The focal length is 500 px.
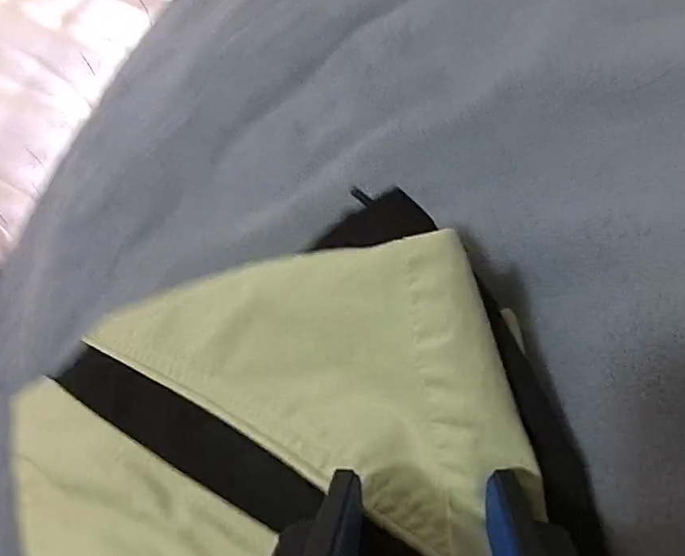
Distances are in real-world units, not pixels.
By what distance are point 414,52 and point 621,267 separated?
0.157m

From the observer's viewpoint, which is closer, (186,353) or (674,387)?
(674,387)

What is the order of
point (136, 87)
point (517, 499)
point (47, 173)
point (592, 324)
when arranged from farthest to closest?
point (47, 173), point (136, 87), point (592, 324), point (517, 499)

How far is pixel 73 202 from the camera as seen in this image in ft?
1.996

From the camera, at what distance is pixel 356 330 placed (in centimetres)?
14.0

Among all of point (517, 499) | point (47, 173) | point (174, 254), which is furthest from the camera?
point (47, 173)

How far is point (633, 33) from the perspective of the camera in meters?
0.143

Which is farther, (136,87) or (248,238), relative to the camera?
(136,87)

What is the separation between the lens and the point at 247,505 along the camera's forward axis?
0.473 ft

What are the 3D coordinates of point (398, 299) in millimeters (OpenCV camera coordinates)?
(15, 6, 134)

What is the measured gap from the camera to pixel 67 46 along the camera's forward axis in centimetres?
90.5

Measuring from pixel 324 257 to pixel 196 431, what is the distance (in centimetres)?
7.9

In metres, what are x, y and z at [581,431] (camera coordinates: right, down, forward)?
(0.060, 0.038, 0.109)

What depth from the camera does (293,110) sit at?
27.6 centimetres

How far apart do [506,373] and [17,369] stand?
692 mm

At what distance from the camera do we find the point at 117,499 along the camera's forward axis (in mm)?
176

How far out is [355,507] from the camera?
0.099m

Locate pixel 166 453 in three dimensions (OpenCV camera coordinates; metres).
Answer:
(-0.070, 0.064, 0.172)

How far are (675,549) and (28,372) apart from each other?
25.58 inches

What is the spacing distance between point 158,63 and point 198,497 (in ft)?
1.999

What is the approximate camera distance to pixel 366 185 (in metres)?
0.204

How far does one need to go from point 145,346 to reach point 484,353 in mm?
150
